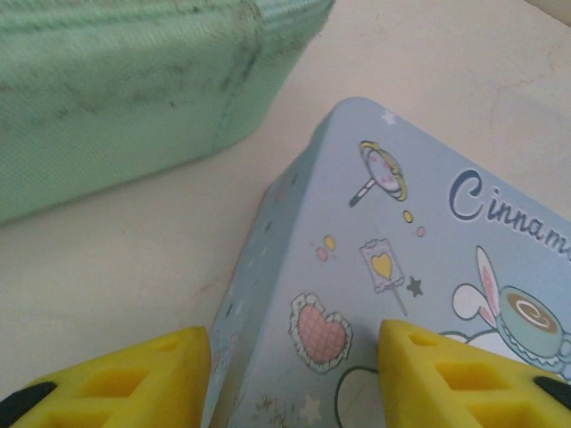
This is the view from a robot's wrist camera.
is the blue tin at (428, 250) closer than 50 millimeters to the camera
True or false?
False
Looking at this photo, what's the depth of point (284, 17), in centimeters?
About 10.1 centimeters.
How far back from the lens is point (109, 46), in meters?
0.079 meters or so.
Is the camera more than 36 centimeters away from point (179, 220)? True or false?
False
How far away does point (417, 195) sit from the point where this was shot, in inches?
Depth: 4.6 inches.
